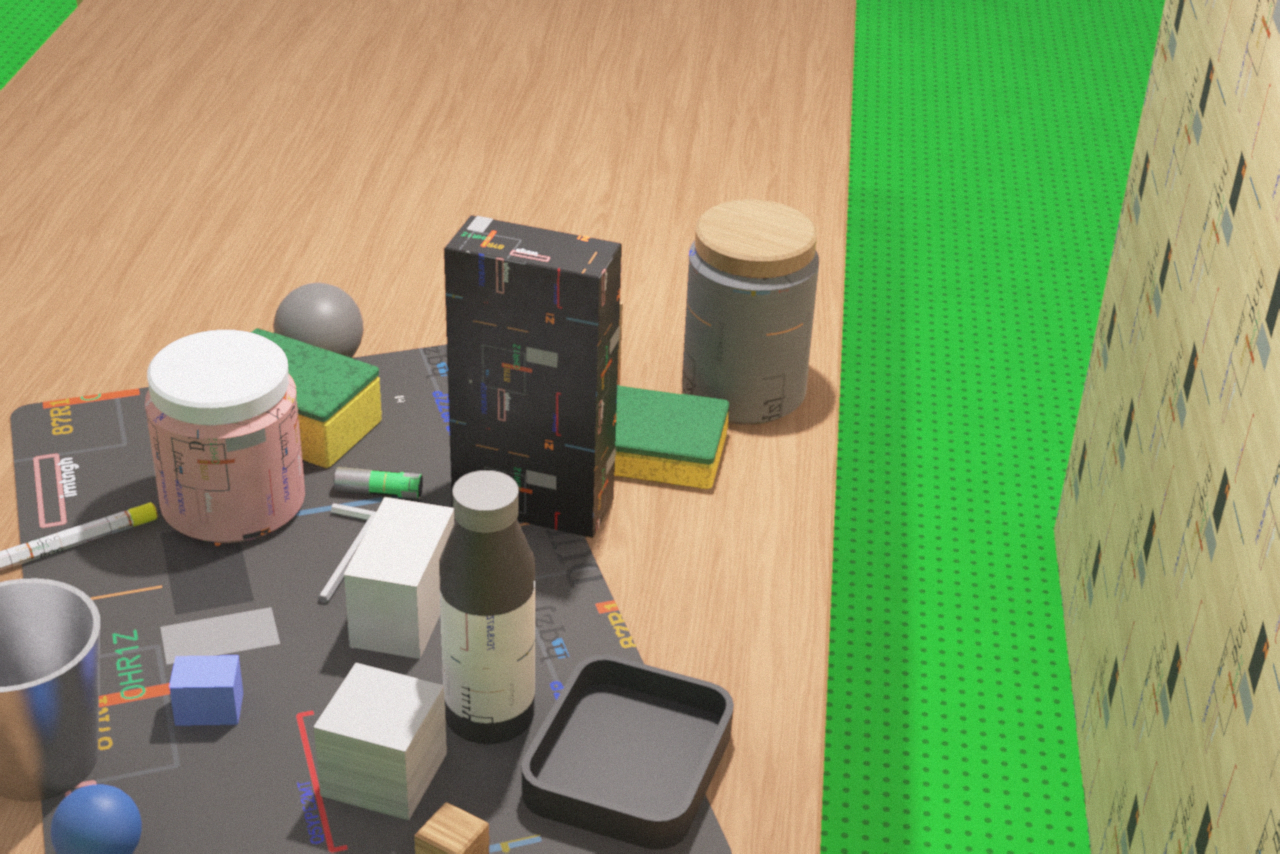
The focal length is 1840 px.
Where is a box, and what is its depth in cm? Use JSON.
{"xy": [535, 366], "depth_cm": 99.6}
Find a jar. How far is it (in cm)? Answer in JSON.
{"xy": [750, 309], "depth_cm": 109.6}
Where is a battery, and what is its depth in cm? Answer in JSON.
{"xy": [378, 482], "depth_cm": 107.0}
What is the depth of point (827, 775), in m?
1.833
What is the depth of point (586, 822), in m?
0.871
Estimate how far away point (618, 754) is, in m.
0.912
